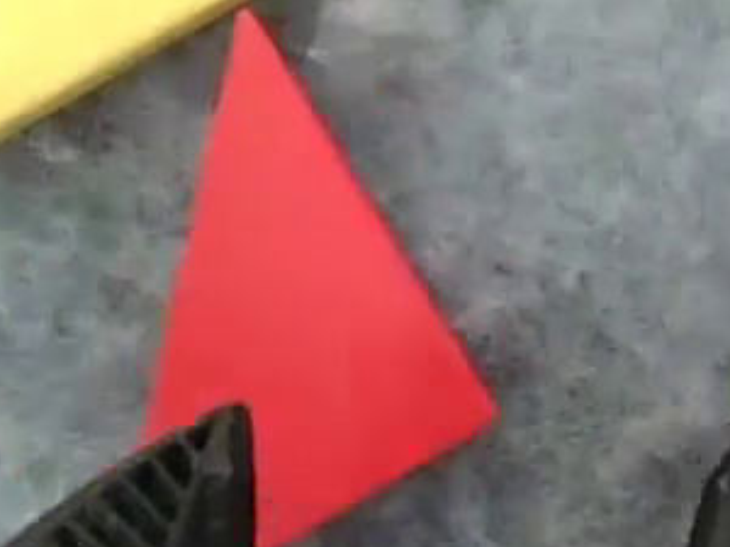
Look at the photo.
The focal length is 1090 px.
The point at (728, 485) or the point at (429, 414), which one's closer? When the point at (429, 414) and the point at (728, 485) are compared by distance to the camera, the closer is the point at (728, 485).
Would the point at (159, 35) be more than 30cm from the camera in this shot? No
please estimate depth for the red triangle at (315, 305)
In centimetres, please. The estimated depth of the red triangle at (315, 305) from the camera is 17.1cm.
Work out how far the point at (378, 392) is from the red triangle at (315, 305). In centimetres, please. Straight-line distance, the point at (378, 392) to the red triangle at (315, 305): 1.7cm.
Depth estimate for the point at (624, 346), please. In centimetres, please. In camera coordinates, the point at (624, 346) has a depth of 16.6cm.
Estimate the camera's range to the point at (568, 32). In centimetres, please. The distance from the camera to the point at (568, 32) comes out to 16.9cm.
